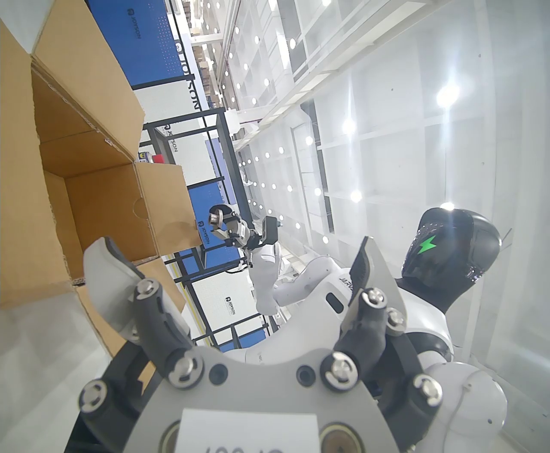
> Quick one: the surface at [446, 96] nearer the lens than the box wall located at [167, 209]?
nope
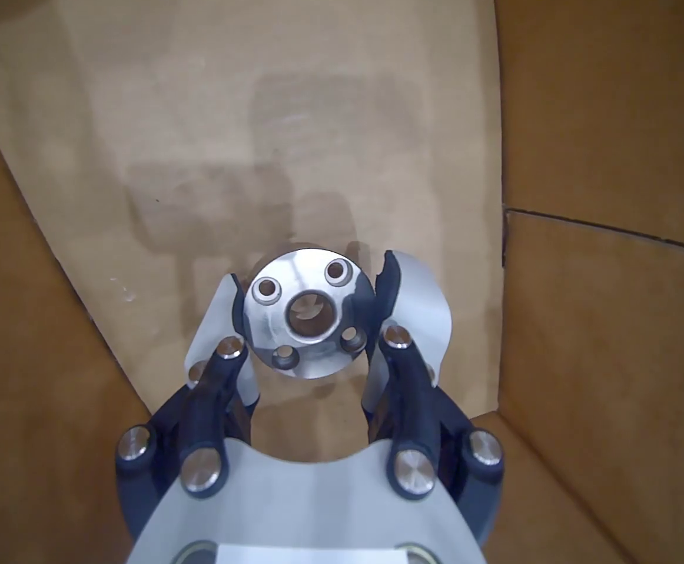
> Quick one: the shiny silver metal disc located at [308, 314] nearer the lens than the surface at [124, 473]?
nope
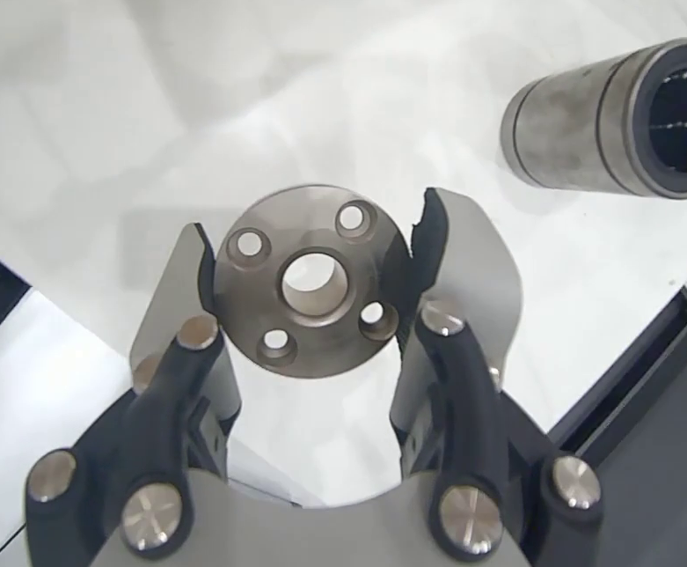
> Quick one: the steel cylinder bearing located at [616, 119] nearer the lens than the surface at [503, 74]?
yep
